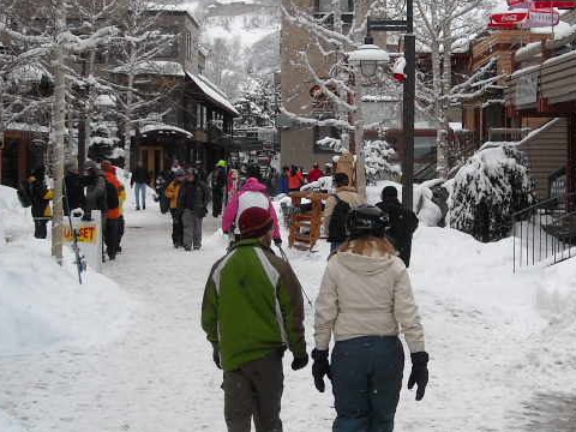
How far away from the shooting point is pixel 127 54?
1808 inches

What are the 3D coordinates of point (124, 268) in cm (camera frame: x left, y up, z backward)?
(288, -91, -1768)

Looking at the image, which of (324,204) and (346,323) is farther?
(324,204)

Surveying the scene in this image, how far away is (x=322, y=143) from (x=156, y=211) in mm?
6712

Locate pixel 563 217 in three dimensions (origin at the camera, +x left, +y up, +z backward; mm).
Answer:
(-6186, -38, -22256)

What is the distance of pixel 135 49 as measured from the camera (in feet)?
146

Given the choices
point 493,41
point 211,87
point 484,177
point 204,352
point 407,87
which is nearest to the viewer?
point 204,352

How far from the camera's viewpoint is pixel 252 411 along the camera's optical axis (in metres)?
6.02

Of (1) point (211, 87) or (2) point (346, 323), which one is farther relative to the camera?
(1) point (211, 87)

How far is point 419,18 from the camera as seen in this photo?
2844cm

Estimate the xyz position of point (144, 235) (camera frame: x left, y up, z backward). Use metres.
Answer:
(3.53, -0.48, -24.68)

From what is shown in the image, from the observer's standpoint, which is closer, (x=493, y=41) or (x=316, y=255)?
(x=316, y=255)

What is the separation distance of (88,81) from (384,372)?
67.6 feet

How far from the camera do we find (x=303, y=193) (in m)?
20.0

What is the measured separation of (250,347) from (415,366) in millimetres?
981

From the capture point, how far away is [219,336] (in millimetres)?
6114

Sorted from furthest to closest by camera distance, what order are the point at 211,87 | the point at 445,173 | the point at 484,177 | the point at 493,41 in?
the point at 211,87
the point at 493,41
the point at 445,173
the point at 484,177

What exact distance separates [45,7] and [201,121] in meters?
50.7

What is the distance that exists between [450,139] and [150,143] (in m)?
34.2

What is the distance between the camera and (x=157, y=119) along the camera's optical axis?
53417 mm

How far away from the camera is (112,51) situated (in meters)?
40.3

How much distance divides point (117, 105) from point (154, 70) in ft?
11.6

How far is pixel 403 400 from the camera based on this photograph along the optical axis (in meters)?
8.51
